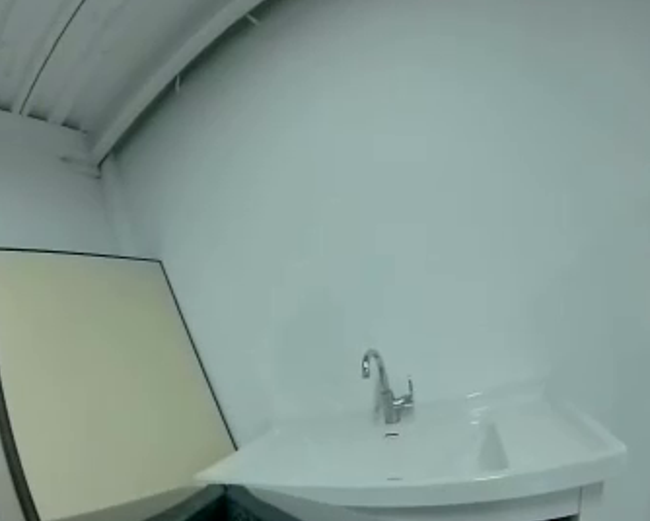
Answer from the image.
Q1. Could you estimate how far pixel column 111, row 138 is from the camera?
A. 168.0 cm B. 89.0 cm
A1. A. 168.0 cm

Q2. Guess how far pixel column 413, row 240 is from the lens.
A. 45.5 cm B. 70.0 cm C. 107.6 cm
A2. C. 107.6 cm

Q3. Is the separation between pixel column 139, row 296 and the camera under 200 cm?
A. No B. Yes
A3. B. Yes

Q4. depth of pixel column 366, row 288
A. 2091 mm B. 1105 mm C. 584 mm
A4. B. 1105 mm

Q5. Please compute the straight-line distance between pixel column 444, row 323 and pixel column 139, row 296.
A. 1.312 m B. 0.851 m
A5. A. 1.312 m

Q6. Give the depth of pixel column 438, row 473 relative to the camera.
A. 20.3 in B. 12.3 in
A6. A. 20.3 in

